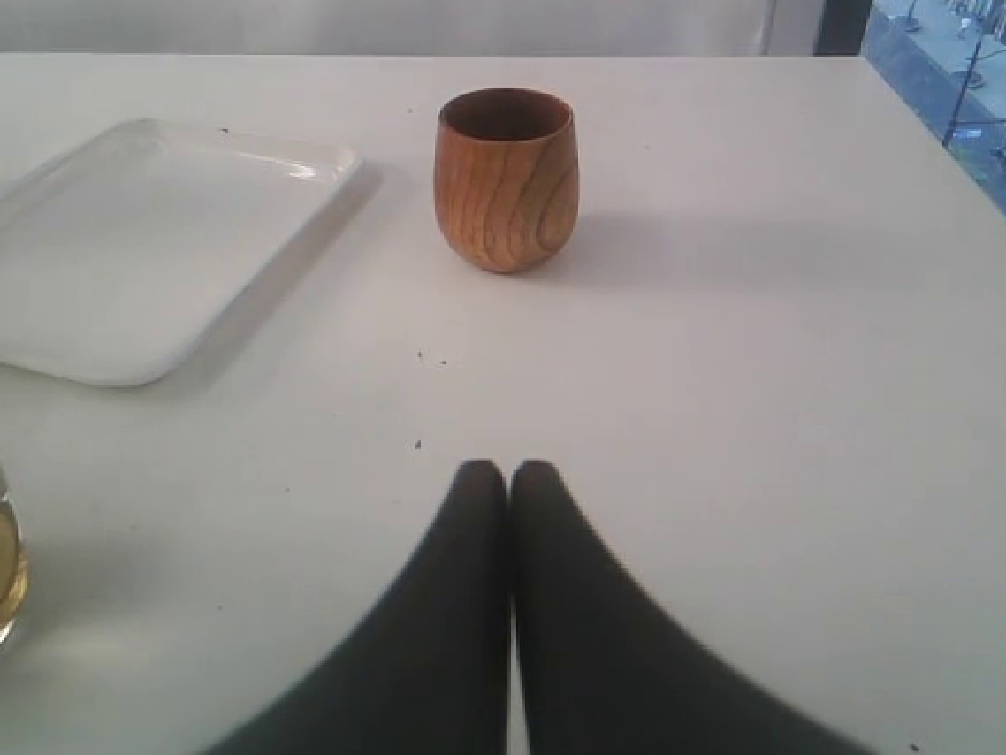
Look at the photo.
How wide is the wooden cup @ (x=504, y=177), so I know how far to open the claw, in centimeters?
I'd estimate 7.2cm.
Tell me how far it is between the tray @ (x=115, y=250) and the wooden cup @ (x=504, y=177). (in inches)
Roughly 8.6in in a straight line.
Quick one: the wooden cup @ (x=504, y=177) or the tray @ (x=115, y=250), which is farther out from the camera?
It's the tray.
